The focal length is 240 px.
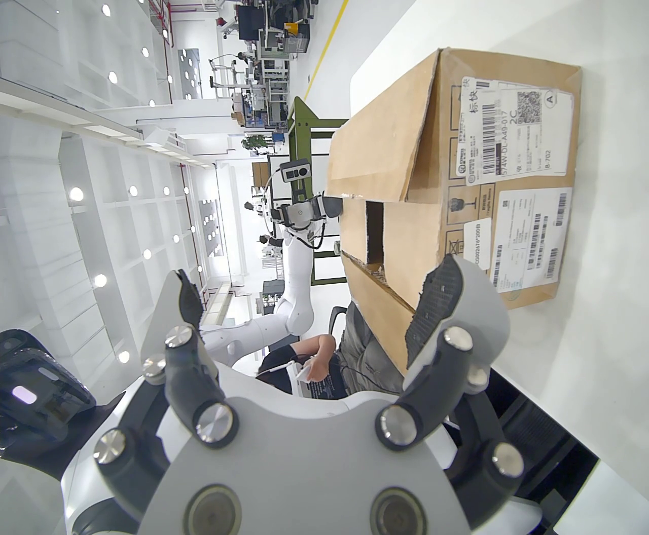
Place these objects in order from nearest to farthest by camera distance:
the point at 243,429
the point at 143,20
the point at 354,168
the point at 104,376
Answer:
1. the point at 243,429
2. the point at 354,168
3. the point at 104,376
4. the point at 143,20

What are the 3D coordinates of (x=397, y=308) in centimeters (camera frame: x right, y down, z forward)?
(10.2, 6.2, 29.6)

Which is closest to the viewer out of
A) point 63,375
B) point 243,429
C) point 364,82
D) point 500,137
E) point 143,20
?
point 243,429

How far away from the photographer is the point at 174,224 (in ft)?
22.221

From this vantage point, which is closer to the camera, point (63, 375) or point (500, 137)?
point (500, 137)

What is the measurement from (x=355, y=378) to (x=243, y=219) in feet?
21.965

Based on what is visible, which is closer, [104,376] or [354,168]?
[354,168]

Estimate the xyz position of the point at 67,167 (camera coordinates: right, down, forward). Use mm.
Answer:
(-4659, -1717, 4237)

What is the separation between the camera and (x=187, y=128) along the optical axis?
5.576 metres

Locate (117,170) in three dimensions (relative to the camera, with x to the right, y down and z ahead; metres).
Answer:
(-4.284, -1.916, 5.036)

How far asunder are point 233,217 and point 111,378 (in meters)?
4.697

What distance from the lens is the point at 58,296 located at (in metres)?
3.763

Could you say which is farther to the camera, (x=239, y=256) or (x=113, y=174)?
(x=239, y=256)

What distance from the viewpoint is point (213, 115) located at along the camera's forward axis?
5481mm

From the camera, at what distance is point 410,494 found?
0.045 m

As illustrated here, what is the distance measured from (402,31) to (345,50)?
87.74 inches

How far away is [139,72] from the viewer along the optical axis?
5248 millimetres

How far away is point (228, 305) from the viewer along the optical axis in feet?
23.063

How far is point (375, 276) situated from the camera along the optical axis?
0.364 meters

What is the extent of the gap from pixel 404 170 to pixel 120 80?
7.176 metres

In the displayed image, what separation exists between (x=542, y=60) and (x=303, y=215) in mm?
407

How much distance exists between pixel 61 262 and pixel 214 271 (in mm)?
3862

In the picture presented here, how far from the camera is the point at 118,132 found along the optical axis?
4.509 m
